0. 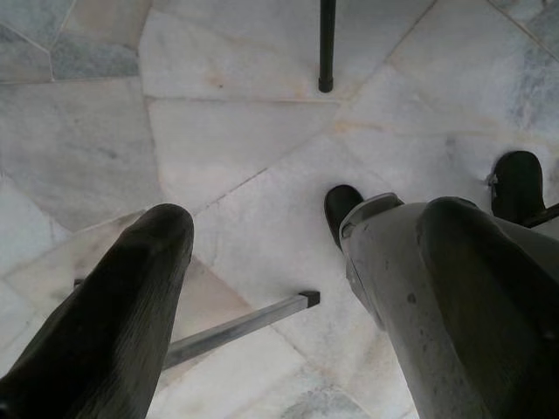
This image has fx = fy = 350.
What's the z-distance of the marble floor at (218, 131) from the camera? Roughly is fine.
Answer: about 595 mm
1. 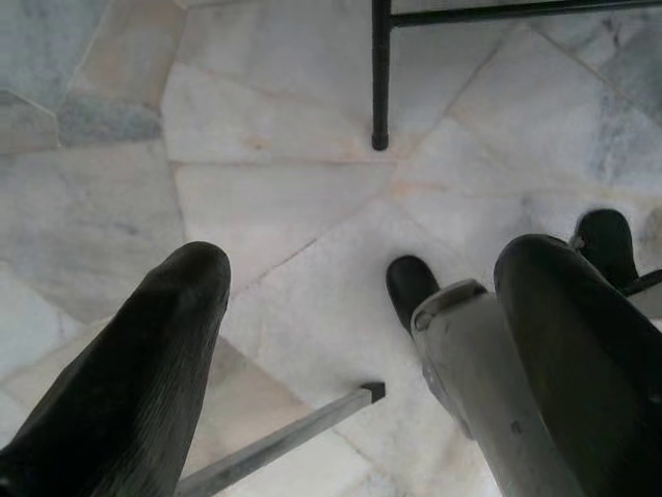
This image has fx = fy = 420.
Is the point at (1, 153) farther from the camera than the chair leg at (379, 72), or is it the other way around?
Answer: the point at (1, 153)
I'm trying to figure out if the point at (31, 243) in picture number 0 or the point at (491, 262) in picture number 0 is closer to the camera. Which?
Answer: the point at (491, 262) in picture number 0
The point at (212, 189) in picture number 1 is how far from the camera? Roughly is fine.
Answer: about 611 mm
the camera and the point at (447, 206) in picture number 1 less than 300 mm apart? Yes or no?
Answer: no
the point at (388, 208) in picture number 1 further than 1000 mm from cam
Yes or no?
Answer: no
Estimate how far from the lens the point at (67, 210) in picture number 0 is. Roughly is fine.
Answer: about 623 mm
